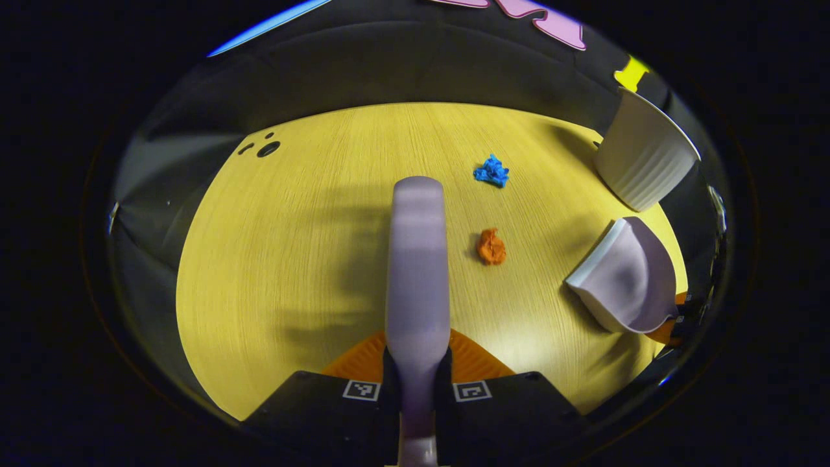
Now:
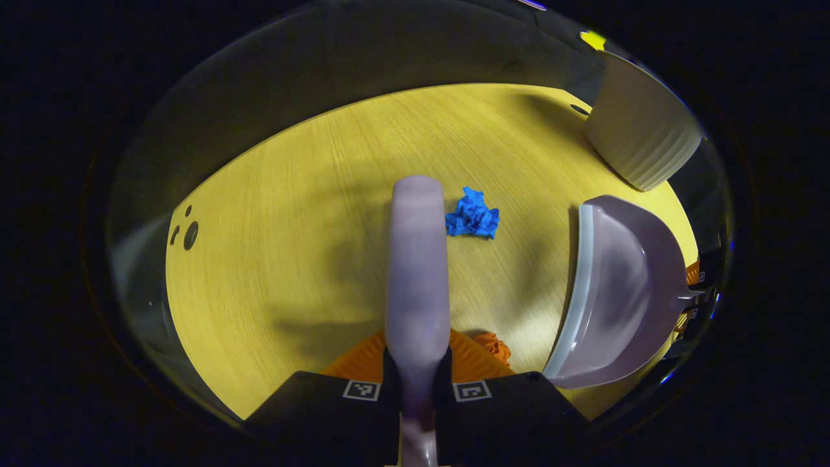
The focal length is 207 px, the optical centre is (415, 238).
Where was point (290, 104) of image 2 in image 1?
[385, 87]
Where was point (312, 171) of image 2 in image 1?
[392, 132]
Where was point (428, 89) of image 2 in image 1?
[483, 107]
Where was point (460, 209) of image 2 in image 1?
[484, 167]
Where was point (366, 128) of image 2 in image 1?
[434, 118]
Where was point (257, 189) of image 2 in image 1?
[344, 132]
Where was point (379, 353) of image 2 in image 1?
on the gripper
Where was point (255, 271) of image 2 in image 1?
[325, 175]
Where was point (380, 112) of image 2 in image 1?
[446, 112]
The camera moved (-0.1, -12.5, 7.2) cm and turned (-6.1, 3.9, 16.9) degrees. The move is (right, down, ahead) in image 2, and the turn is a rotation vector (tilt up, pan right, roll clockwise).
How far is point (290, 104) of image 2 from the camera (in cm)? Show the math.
Match in image 1: (385, 87)
Lens distortion: too large to triangulate
Depth ~ 20.1 cm
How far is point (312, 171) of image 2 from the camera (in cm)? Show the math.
Match in image 1: (392, 132)
Lens distortion: too large to triangulate
Depth ~ 21.2 cm
